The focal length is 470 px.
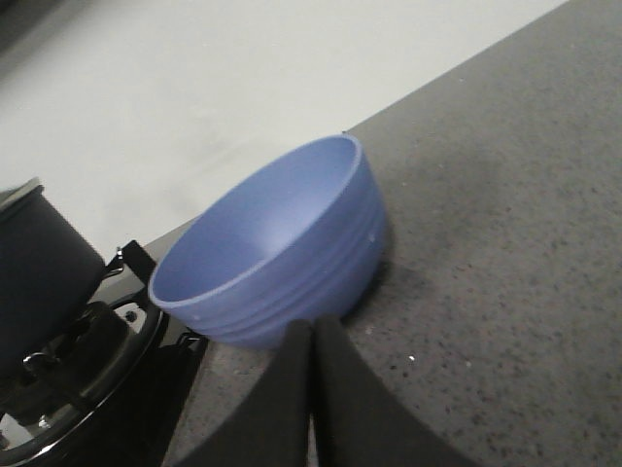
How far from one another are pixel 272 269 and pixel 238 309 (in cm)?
2.8

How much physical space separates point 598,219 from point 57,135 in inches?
23.52

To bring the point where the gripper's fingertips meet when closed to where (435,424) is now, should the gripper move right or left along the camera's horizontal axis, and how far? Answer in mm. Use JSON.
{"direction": "right", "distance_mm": 46}

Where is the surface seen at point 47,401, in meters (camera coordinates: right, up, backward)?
(-0.197, -0.131, -0.353)

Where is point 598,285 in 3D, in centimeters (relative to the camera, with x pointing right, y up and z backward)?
(11.5, -2.5, -19.5)

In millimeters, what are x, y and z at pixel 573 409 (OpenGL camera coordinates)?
(88, -63, -163)

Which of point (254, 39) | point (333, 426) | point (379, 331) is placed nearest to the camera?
point (333, 426)

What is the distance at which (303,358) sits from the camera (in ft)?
0.298

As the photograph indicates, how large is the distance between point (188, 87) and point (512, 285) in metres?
0.455

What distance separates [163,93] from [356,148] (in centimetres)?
38.5

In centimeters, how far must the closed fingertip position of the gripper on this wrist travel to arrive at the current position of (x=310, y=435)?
10.0

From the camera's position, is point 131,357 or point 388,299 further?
point 131,357

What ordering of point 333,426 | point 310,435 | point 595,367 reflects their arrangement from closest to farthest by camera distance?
point 333,426
point 595,367
point 310,435

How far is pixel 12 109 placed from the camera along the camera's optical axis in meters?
0.586

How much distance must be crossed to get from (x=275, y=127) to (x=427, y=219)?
0.318 m

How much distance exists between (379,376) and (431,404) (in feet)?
0.107

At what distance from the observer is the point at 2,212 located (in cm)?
32.6

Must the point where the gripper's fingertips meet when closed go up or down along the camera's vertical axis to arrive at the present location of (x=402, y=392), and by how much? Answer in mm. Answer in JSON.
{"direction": "down", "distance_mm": 42}

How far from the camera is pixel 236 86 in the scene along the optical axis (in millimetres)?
556

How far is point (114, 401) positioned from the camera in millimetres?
340

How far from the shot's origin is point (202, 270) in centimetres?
31.9

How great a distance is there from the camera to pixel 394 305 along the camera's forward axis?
0.257 meters

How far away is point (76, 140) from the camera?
601mm

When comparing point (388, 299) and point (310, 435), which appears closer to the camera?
point (310, 435)

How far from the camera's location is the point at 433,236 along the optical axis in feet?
0.942

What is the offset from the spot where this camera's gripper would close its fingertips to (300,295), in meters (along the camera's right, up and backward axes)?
(-0.007, -0.002, -0.105)

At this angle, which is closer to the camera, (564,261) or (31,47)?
(564,261)
